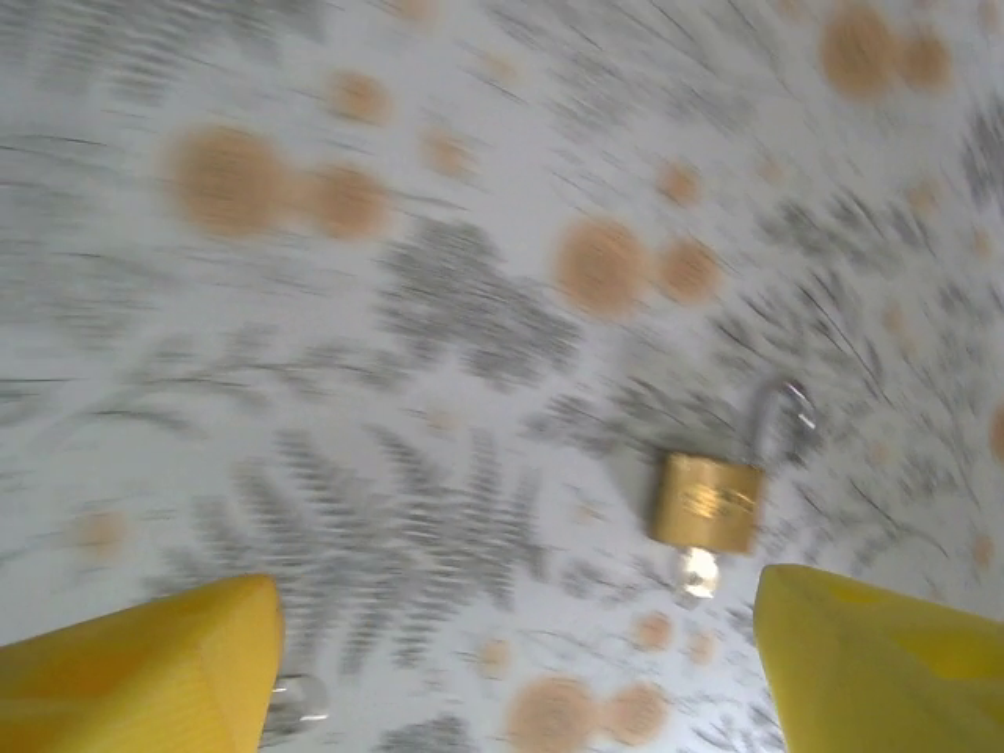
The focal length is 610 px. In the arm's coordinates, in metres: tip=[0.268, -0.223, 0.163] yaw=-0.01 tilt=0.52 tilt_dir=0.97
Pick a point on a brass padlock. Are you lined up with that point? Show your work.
Brass padlock: pixel (709, 499)
Where the gripper would land: (397, 456)
Offset right in the image ≈ 0.129 m
Offset up in the image ≈ -0.024 m
Image right, in the arm's axes = (cos(yaw), sin(yaw)) = (cos(-0.01), sin(-0.01)) = (1.000, -0.010)
Image up, in the arm's axes = (-sin(yaw), cos(yaw)) = (0.010, 1.000)
Move = offset right × image right + offset up × image up = 0.129 × (1.000, -0.010) + (-0.024) × (0.010, 1.000) = (0.129, -0.025) m
Goal = tip + move = (0.268, -0.223) + (0.129, -0.025) = (0.397, -0.248) m
Distance to move = √(0.129² + (-0.025)²) = 0.131 m
Lined up (within 0.02 m)? 0.131 ≥ 0.02, so no
